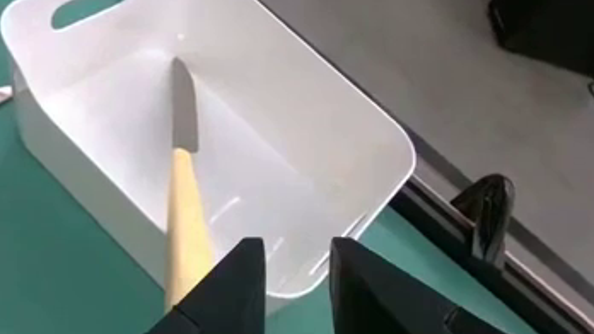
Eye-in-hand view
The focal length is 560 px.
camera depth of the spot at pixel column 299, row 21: 1844 millimetres
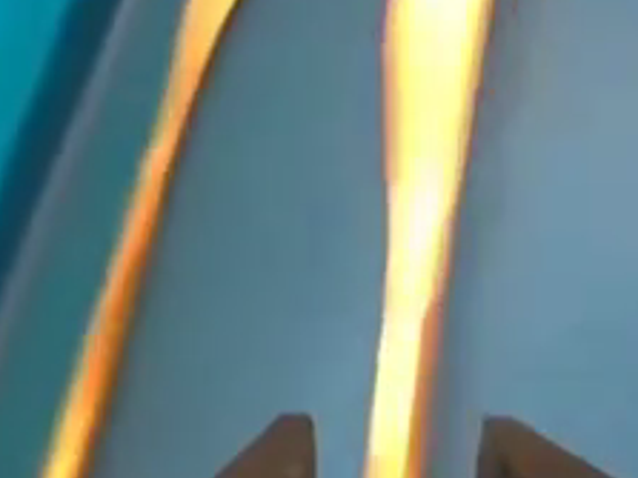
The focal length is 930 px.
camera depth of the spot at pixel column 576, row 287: 176 millimetres
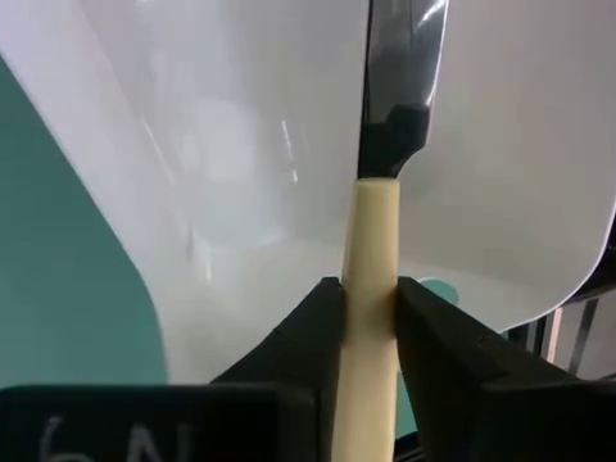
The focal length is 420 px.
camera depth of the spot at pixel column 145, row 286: 190 millimetres
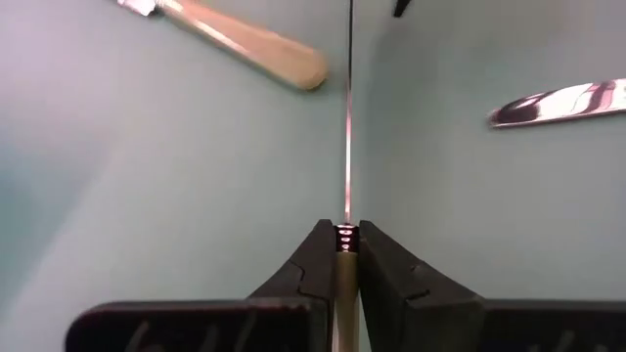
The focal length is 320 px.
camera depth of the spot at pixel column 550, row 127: 124 millimetres
